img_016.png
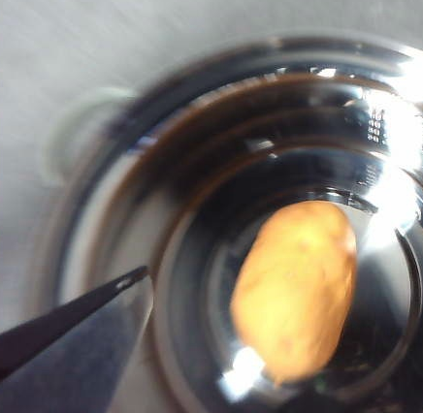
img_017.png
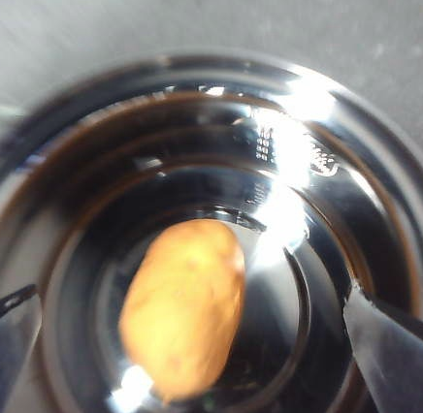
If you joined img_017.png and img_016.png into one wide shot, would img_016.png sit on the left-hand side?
yes
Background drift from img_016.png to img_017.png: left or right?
left
